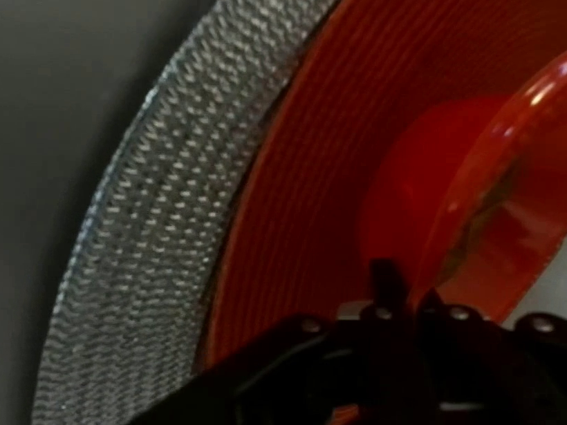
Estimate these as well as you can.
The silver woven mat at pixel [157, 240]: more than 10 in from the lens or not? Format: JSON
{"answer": false}

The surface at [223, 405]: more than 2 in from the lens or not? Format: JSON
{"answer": true}

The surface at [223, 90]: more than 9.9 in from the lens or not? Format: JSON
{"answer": false}

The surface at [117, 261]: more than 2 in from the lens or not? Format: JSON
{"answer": true}

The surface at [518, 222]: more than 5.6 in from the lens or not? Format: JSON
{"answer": true}

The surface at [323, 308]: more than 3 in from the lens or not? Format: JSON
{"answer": true}

